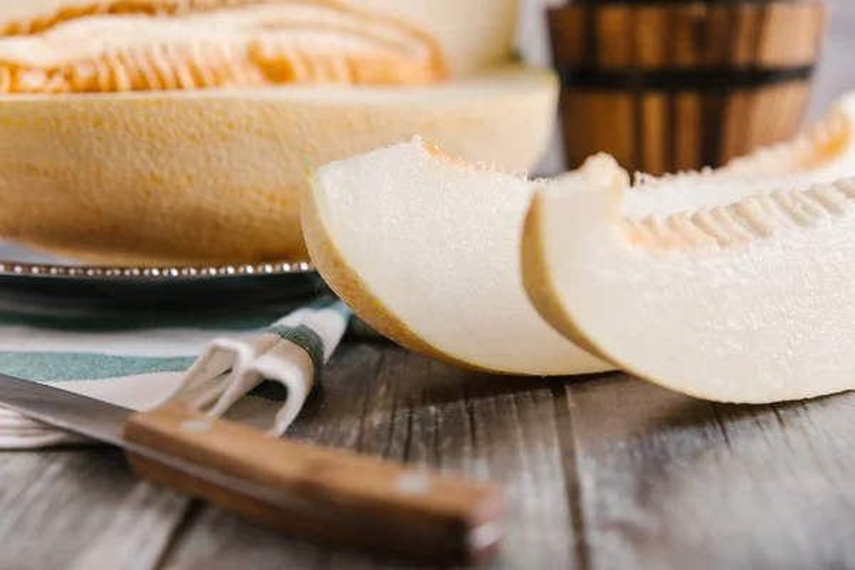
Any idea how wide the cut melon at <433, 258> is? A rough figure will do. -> Maybe 66 mm.
